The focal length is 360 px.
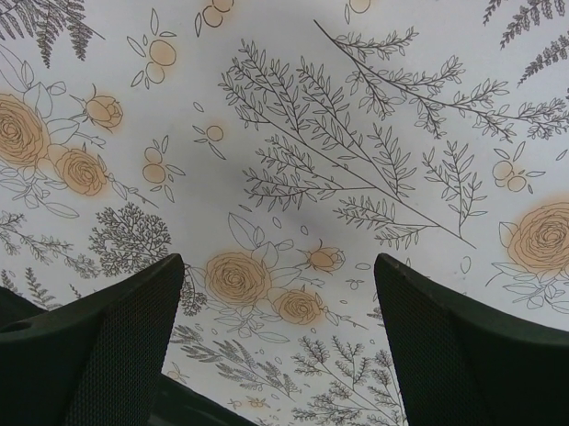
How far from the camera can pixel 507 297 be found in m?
0.202

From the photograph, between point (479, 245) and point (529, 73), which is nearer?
point (529, 73)

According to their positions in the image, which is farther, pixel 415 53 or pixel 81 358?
pixel 415 53

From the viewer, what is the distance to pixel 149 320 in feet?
0.359

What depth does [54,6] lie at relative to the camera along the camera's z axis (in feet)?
0.534

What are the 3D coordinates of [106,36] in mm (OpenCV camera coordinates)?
(-83, -82, 166)

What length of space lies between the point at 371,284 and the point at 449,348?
0.126 meters

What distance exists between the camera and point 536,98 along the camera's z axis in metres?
0.157

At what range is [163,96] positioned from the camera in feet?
0.574

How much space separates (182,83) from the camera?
171mm

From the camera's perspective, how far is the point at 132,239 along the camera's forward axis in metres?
0.213

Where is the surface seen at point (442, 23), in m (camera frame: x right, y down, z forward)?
(0.066, -0.079, 0.149)

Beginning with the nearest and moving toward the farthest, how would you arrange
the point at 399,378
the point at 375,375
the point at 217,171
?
1. the point at 399,378
2. the point at 217,171
3. the point at 375,375

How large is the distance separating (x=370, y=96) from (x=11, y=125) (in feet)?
0.615

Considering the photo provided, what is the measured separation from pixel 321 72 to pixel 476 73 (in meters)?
0.067

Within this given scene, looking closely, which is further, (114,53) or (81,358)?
(114,53)

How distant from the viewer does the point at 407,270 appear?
0.397 ft

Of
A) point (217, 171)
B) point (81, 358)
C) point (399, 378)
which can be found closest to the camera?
point (81, 358)

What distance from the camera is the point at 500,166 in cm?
17.1

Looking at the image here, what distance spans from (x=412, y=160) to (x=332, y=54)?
6.2 centimetres

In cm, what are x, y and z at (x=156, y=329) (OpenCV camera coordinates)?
(-4.1, 3.8, 11.6)

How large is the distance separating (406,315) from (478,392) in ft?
0.133

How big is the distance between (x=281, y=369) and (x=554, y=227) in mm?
182
